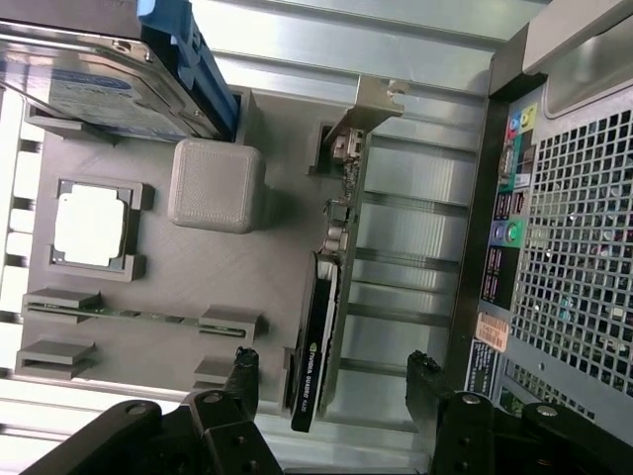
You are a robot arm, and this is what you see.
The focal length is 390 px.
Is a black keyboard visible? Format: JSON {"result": false}
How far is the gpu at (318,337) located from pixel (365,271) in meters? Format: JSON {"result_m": 0.094}
